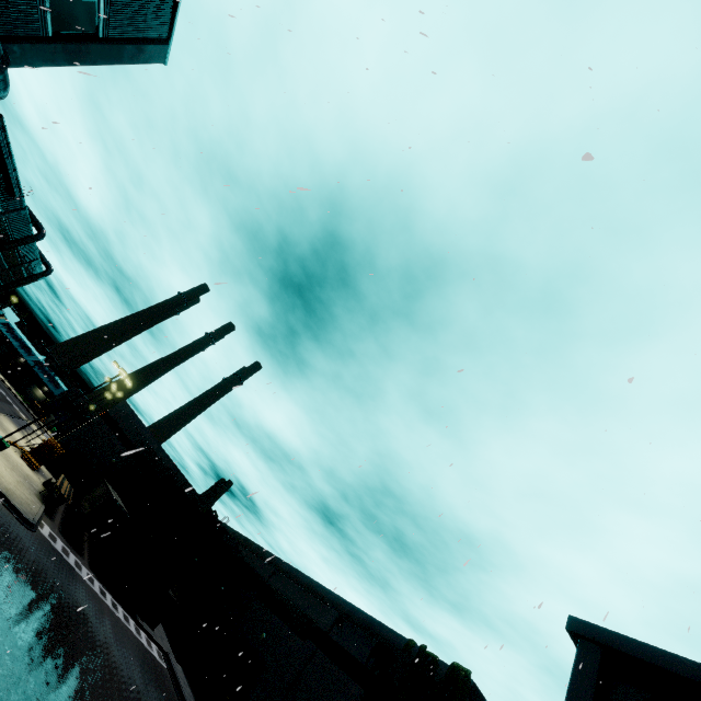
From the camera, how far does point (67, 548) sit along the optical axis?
26.7m

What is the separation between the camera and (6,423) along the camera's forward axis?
133 ft

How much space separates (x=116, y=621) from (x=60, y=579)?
6.44 metres

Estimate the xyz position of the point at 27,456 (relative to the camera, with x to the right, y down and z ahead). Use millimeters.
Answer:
(-31521, 10329, 34250)

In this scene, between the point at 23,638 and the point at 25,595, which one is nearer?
the point at 23,638

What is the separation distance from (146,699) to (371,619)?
1355cm

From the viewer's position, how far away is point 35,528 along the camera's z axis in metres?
23.1

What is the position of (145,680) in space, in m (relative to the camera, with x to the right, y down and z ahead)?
(-12.19, 19.61, 20.81)

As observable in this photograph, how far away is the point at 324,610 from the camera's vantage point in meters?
27.2

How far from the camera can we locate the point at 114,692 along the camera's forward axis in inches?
638

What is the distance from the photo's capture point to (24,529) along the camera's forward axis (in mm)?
21453

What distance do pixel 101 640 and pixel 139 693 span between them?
3491mm

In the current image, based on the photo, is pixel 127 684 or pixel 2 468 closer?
pixel 127 684

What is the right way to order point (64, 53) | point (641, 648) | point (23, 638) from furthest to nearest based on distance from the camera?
point (641, 648) → point (23, 638) → point (64, 53)

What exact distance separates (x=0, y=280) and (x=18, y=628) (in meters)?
64.6

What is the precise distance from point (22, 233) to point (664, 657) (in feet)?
239

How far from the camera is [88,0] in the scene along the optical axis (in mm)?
11078

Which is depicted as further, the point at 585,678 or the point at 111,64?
the point at 585,678

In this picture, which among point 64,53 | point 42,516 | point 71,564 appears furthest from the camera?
point 42,516

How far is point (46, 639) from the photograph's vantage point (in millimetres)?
14352

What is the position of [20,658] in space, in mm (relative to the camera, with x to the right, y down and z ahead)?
(-11218, 10474, 11906)

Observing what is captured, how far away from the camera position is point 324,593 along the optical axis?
93.6 feet

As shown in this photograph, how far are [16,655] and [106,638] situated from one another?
433 inches
